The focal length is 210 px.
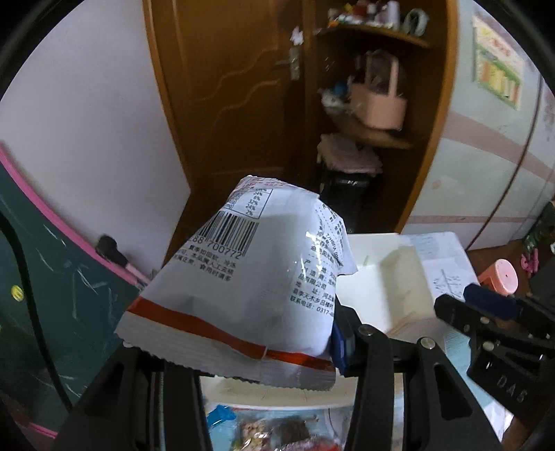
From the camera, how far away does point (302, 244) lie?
8.6 cm

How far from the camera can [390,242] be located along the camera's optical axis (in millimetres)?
330

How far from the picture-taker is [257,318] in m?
0.071

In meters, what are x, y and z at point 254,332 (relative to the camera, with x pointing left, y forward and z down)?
(0.007, 0.068, 0.034)

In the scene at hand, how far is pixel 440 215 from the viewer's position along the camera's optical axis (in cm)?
84.8

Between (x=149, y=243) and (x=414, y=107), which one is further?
(x=149, y=243)

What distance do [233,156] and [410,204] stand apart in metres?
1.097

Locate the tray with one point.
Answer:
(382,295)

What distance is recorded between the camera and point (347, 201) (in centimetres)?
109.3

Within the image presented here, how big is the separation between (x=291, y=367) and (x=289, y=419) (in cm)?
27.0

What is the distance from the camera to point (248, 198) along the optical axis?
3.76 inches

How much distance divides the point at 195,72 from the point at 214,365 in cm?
134.1

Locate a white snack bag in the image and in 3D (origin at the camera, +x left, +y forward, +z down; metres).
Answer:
(243, 278), at (0.012, 0.076, 0.016)

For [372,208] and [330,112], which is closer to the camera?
[330,112]

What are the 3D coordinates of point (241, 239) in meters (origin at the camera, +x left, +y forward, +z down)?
(0.013, 0.084, 0.002)

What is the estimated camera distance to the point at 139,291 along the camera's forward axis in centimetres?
49.1

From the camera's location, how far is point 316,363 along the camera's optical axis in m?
0.071

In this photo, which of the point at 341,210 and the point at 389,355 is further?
the point at 341,210

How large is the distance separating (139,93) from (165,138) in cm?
37.6
